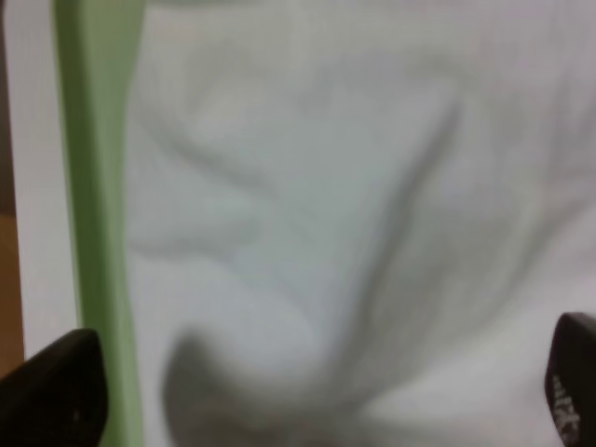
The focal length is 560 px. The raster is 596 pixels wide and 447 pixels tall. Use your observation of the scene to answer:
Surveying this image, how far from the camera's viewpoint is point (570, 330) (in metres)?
0.117

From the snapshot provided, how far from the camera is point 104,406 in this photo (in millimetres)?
124

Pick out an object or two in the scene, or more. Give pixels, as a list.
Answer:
- blurred white short sleeve [327, 186]

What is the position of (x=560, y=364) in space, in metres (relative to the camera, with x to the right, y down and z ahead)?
(0.054, 0.029, 0.119)

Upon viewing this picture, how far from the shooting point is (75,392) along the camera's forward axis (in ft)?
0.360

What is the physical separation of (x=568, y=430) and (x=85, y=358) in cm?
9.9

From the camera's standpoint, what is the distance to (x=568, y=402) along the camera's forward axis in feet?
0.380

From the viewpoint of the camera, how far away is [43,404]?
0.098 m

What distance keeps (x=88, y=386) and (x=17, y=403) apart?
25 mm

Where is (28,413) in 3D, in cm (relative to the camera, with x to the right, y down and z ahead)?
(-4.5, 3.1, 9.3)

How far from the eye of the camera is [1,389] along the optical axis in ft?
0.314

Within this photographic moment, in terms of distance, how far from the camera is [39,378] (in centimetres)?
9.9

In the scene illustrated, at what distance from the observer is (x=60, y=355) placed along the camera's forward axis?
10.7cm
